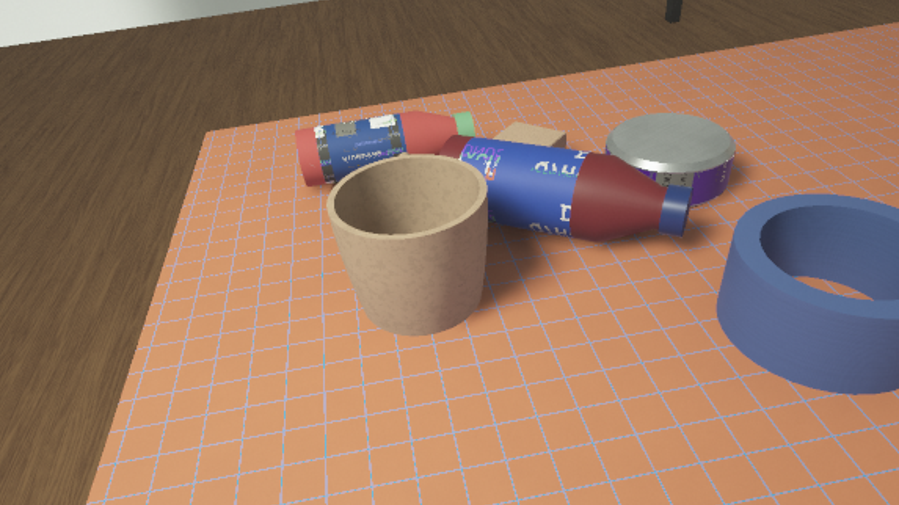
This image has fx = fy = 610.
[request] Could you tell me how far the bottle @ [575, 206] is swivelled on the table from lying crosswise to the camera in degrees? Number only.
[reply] 26
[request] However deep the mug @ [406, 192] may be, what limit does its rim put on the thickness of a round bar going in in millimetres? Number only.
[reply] 78
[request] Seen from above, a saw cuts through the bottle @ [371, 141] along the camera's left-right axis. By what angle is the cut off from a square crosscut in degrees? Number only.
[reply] 83
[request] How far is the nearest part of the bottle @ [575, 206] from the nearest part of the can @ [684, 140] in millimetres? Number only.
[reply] 14
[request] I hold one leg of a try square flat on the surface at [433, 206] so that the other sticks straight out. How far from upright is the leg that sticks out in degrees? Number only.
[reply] 85
